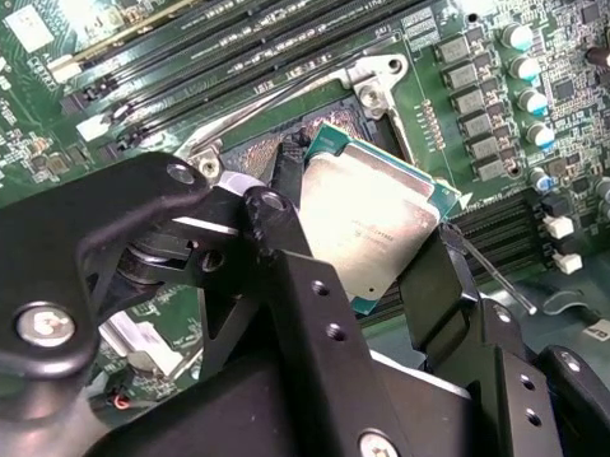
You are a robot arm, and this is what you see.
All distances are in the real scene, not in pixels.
The vector from point (x=322, y=368) to point (x=110, y=213) has a length of 0.045 m.
Relative to the camera, point (x=313, y=344) sits at a depth of 0.075 m.
The distance between the lens and point (x=515, y=299) is 0.234 m.
